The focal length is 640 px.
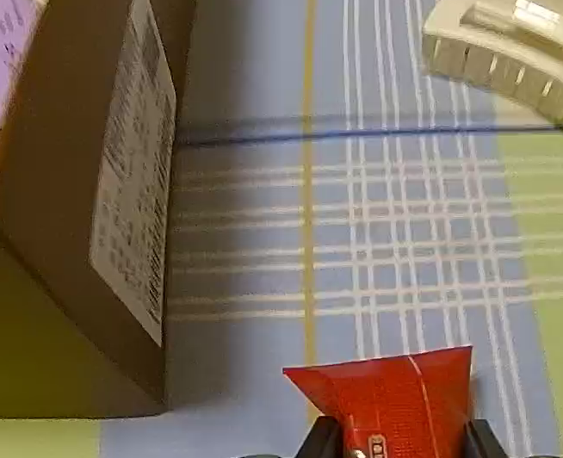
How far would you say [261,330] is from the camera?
212 mm

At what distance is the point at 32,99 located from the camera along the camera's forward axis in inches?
4.67

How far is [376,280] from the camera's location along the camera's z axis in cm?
21.7

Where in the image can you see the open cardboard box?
(112, 213)

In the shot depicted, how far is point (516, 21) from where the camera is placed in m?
0.238

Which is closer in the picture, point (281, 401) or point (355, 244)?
point (281, 401)

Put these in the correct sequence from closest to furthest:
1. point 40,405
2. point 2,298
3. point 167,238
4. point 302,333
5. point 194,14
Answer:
point 2,298 < point 40,405 < point 302,333 < point 167,238 < point 194,14

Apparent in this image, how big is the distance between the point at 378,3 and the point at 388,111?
0.070 metres

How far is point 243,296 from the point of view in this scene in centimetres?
21.9

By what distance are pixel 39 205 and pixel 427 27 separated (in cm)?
17.6

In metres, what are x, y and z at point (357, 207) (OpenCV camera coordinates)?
(0.028, -0.008, 0.233)

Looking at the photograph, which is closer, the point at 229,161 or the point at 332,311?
the point at 332,311

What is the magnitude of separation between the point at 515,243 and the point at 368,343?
0.215ft

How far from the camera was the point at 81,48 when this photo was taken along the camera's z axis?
0.145 m

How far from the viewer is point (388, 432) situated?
0.137 metres

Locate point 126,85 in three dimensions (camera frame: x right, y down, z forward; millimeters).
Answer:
(-46, -42, 182)

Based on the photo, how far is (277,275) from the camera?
222 millimetres

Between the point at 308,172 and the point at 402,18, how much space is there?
0.319ft
